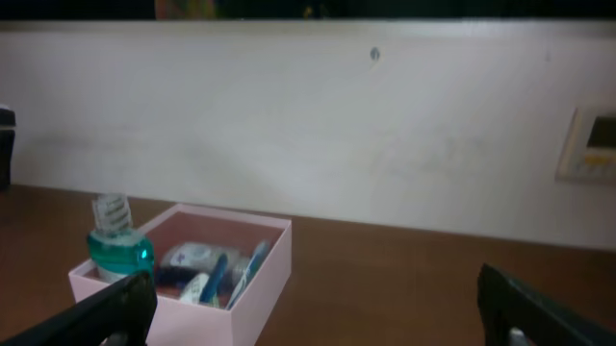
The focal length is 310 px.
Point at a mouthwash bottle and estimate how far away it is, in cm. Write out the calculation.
Pixel: (118, 245)
Opposite edges: (88, 243), (138, 231)
Span in pixels = √((138 − 88)² + (243 − 231)²) = 51 px
True span ≈ 5.0 cm
Depth = focal length × true span / span in pixels = 310 × 5.0 / 51 = 30.4 cm
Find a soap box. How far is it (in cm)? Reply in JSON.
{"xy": [189, 325], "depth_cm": 30.1}
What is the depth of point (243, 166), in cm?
67.0
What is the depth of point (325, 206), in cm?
66.5
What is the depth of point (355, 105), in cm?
58.8
